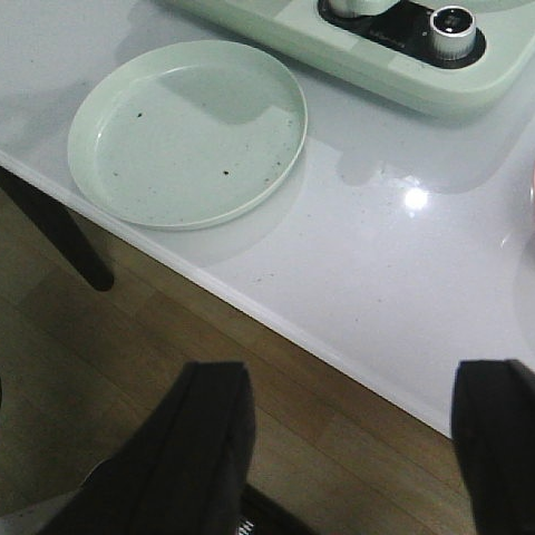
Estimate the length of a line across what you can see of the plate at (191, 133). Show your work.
Actual size ≈ 18.2 cm
Edges: (69, 134), (304, 134)
Size in pixels = 304 − 69 = 235 px
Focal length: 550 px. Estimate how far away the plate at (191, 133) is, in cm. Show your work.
Distance from the camera = focal length × actual size / size in pixels = 550 × 18.2 / 235 = 42.6 cm
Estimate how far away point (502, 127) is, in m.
0.432
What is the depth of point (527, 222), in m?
0.392
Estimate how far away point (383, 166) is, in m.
0.421
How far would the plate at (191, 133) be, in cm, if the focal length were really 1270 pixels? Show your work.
Distance from the camera = focal length × actual size / size in pixels = 1270 × 18.2 / 235 = 98.4 cm
